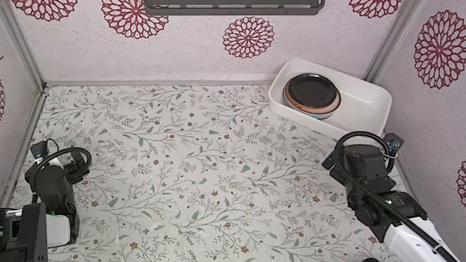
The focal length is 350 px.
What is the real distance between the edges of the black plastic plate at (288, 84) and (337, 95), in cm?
15.8
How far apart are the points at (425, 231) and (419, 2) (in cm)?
77.4
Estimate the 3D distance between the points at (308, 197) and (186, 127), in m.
0.418
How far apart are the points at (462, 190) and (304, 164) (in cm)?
38.3
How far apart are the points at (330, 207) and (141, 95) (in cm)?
69.2
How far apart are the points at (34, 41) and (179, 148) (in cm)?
60.1
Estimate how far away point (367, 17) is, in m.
1.102
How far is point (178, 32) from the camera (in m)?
1.135
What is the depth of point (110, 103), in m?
1.195
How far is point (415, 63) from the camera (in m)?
1.050
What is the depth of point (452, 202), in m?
0.900
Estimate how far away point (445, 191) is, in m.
0.919
